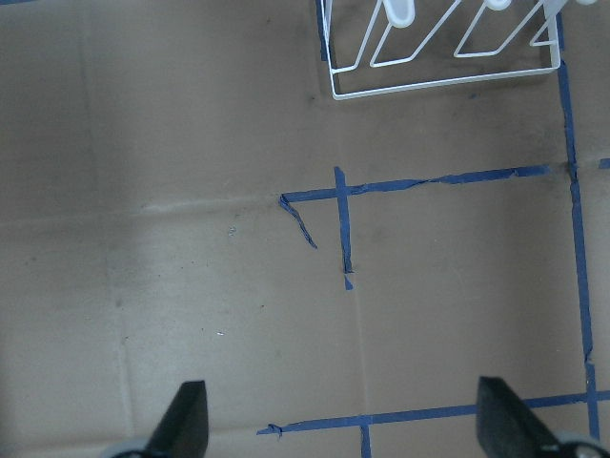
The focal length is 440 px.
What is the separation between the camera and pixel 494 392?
0.133m

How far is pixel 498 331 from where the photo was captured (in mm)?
462

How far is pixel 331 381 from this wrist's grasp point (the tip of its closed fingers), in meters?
0.323

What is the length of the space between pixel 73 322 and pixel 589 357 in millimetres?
543

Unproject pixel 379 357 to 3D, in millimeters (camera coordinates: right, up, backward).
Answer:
(76, -134, -464)

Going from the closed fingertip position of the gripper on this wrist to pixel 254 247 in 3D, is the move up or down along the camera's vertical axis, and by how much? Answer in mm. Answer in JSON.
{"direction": "up", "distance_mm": 38}

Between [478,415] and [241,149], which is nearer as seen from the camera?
[478,415]

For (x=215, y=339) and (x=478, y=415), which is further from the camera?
(x=215, y=339)

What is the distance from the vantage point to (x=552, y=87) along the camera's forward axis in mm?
454

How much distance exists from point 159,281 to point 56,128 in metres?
0.192

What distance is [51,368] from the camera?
471mm

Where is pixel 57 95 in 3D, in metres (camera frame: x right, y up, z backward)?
(-0.260, 0.139, -0.462)

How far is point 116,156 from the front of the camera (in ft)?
1.518

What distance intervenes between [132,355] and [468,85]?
45.0cm

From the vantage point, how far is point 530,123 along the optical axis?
455 millimetres

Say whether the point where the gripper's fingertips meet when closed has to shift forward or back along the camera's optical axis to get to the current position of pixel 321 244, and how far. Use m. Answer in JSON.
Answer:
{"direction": "forward", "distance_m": 0.302}

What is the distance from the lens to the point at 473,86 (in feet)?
1.493

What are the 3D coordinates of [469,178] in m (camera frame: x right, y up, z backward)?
(0.168, 0.052, -0.458)

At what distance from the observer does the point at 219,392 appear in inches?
18.44

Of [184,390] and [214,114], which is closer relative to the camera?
[184,390]

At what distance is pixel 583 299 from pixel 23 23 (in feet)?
2.138

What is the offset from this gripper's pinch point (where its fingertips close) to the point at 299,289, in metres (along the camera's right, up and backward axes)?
(-0.019, -0.006, -0.304)

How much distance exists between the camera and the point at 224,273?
1.525 ft

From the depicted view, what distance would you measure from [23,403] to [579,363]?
59.2 centimetres

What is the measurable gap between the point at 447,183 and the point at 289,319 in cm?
21.6
